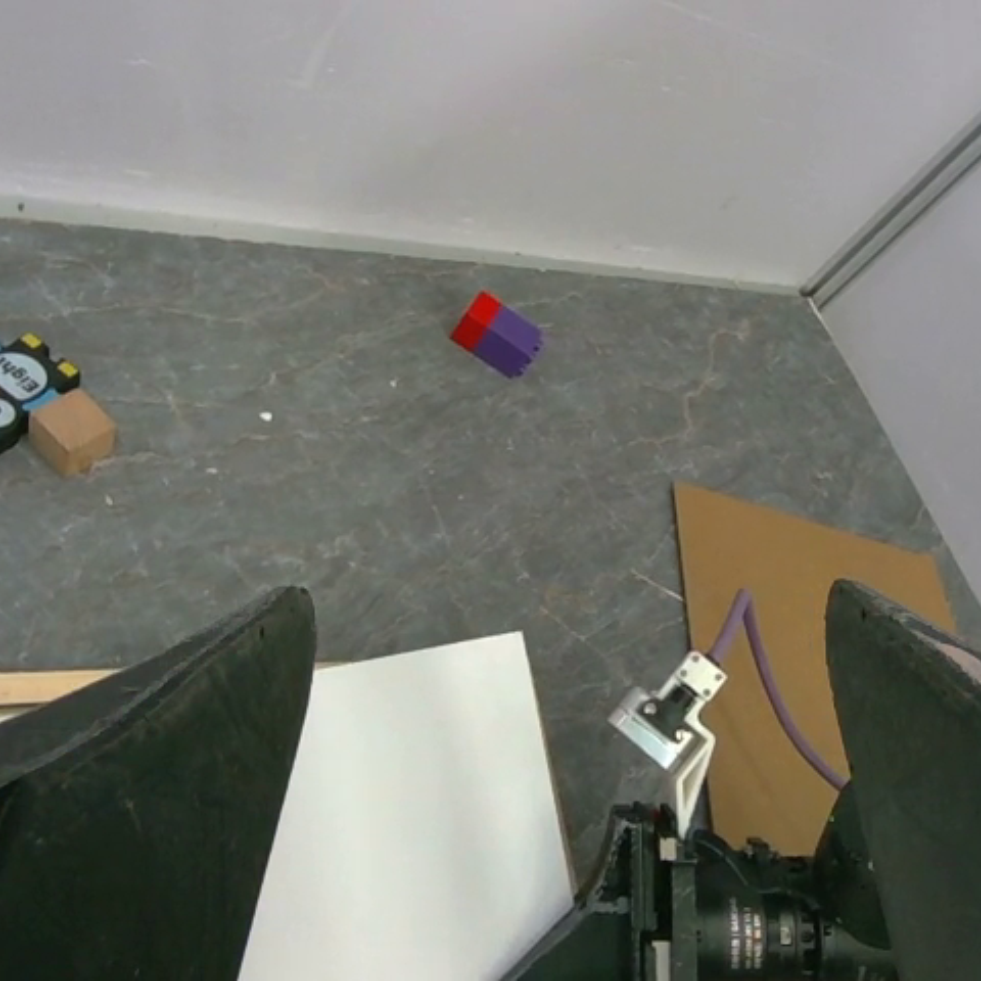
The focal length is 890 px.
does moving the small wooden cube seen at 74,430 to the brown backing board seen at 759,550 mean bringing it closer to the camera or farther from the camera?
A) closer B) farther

B

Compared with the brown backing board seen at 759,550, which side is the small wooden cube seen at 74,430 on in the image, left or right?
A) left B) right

A

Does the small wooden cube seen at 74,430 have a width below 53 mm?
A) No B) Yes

B

